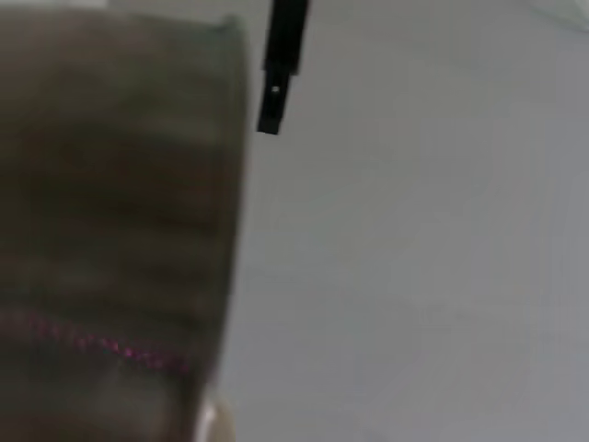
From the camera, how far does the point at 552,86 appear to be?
74.2 cm

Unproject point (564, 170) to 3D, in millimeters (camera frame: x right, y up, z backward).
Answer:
(337, 66, -719)

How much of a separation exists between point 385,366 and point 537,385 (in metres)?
0.187

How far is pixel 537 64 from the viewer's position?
74.3cm

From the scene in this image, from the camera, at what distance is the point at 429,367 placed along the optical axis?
61.5 cm

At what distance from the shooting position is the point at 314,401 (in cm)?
57.6

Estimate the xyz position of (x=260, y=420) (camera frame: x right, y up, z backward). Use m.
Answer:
(-0.039, -0.195, -0.553)

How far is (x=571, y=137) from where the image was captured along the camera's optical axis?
2.402ft

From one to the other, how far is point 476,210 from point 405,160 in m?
0.105

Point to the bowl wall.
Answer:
(109, 230)

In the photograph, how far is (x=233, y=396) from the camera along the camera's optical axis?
558 millimetres

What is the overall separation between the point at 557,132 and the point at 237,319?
476 millimetres

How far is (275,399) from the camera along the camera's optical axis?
56.8cm

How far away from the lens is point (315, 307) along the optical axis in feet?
2.008

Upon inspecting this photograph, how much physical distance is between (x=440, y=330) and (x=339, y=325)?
0.385 feet
